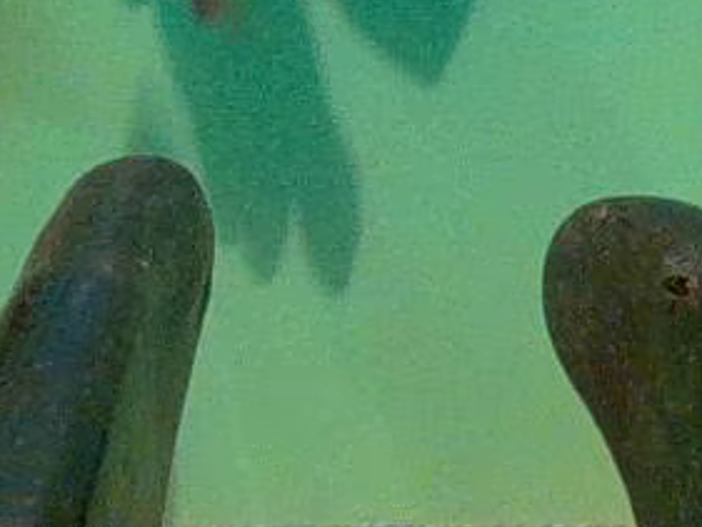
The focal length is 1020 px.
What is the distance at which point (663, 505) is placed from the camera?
3.35 inches

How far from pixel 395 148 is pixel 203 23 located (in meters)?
0.05

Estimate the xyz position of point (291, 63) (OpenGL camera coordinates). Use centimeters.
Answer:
(-1.4, 4.4, -21.7)

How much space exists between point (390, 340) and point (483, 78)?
0.264 feet

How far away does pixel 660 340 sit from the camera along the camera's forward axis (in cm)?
8.1

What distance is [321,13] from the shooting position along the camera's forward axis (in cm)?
20.9

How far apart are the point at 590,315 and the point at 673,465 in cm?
1.8

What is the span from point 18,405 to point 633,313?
0.164 feet

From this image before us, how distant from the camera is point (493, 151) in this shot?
229mm

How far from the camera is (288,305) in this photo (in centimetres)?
26.3

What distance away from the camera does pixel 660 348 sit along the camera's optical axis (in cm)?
8.1

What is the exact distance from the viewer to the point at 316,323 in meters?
0.27

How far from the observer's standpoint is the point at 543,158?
0.23 m

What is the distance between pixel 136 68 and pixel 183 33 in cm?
1.5

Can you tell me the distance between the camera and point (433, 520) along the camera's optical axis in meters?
0.32

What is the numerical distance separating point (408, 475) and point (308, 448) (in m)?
0.03

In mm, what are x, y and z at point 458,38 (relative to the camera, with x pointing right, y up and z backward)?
(22, 48, -212)

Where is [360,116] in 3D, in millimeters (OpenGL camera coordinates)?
(1, 33, -225)
